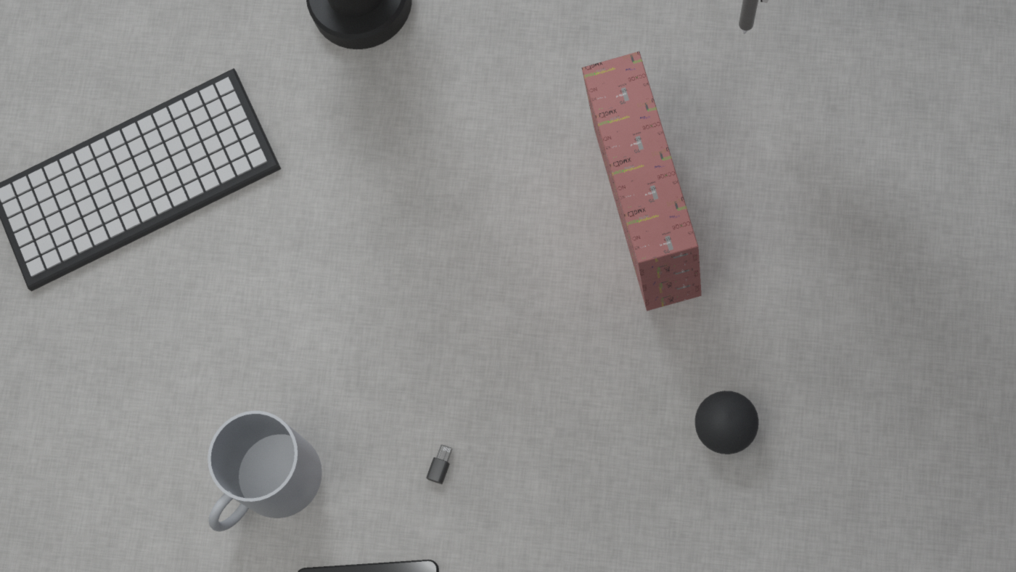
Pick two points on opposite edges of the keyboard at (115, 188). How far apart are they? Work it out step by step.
Actual size ≈ 30.1 cm
Edge pixels: (9, 240), (258, 118)
Apparent size = √((258 - 9)² + (240 - 118)²) = 277 px
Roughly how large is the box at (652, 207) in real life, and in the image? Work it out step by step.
Actual size ≈ 25.9 cm
Edge pixels: (609, 59), (679, 301)
Apparent size = √((679 - 609)² + (301 - 59)²) = 252 px
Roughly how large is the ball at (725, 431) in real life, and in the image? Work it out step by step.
Actual size ≈ 6.1 cm
Edge pixels: (724, 454), (729, 391)
Apparent size = √((729 - 724)² + (454 - 391)²) = 63 px
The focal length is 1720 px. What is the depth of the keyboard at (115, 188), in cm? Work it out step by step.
Distance = focal length · actual size / apparent size = 1720 · 30.1 / 277 = 186.9 cm
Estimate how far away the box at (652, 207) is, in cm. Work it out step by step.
Distance = focal length · actual size / apparent size = 1720 · 25.9 / 252 = 176.8 cm
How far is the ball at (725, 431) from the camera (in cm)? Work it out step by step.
Distance = focal length · actual size / apparent size = 1720 · 6.1 / 63 = 166.5 cm
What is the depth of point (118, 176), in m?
1.88
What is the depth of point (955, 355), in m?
1.73
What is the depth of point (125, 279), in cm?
186.0
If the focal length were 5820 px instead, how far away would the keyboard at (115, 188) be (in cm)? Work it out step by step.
Distance = focal length · actual size / apparent size = 5820 · 30.1 / 277 = 632.4 cm
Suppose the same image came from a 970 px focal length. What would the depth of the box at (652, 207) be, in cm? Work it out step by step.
Distance = focal length · actual size / apparent size = 970 · 25.9 / 252 = 99.7 cm
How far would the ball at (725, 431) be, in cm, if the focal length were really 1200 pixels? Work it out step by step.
Distance = focal length · actual size / apparent size = 1200 · 6.1 / 63 = 116.2 cm
